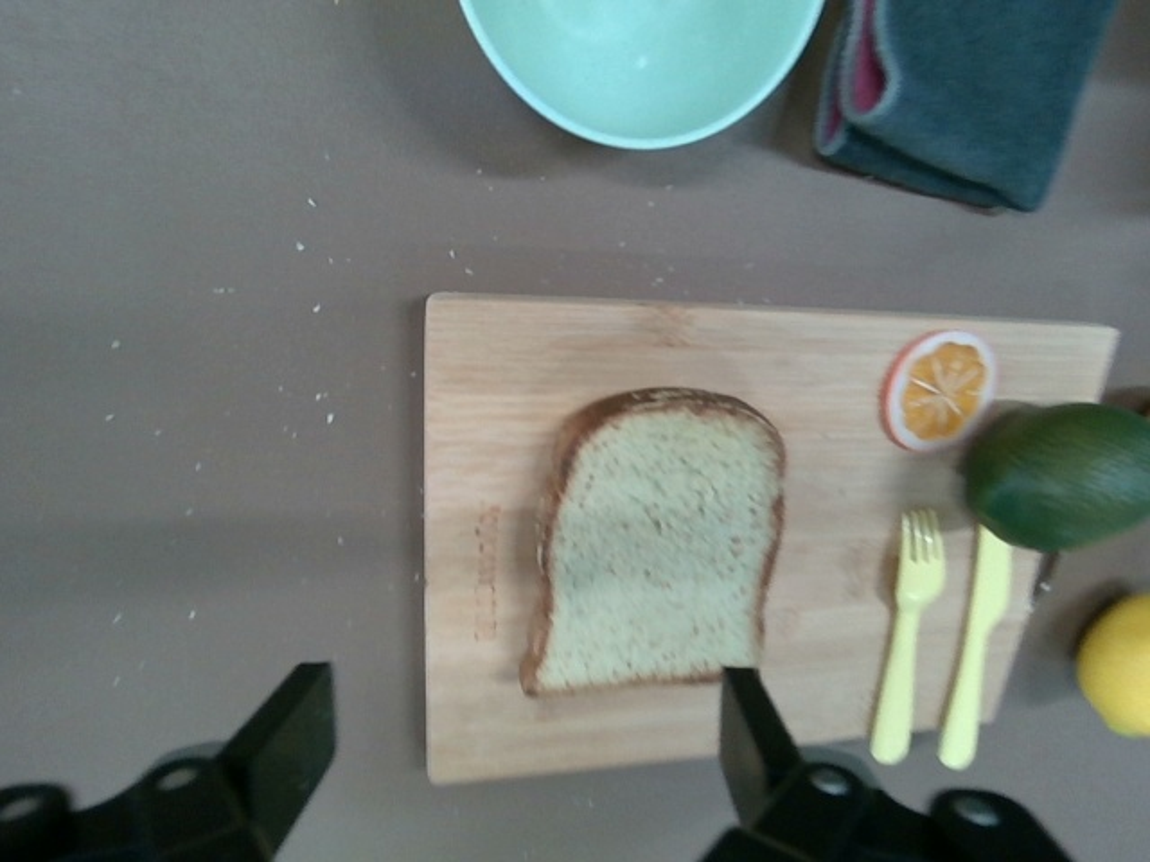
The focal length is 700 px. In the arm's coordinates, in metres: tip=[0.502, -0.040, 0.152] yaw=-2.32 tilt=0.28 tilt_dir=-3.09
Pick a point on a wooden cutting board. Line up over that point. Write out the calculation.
Wooden cutting board: pixel (755, 369)
Going straight down, the gripper lands at: (483, 477)
Error right in the image ≈ 0.120 m
Error up in the image ≈ 0.041 m
Image right, in the arm's axes = (cos(yaw), sin(yaw)) = (cos(-2.32), sin(-2.32)) = (-0.681, -0.732)
Image up, in the arm's axes = (-sin(yaw), cos(yaw)) = (0.732, -0.681)
Move = error right × image right + error up × image up = 0.120 × (-0.681, -0.732) + 0.041 × (0.732, -0.681) = (-0.052, -0.116) m
Target = tip + move = (0.502, -0.040) + (-0.052, -0.116) = (0.450, -0.156) m
Length of the move = √((-0.052)² + (-0.116)²) = 0.127 m
Lined up before the move (within 0.02 m)? 0.127 ≥ 0.02, so no
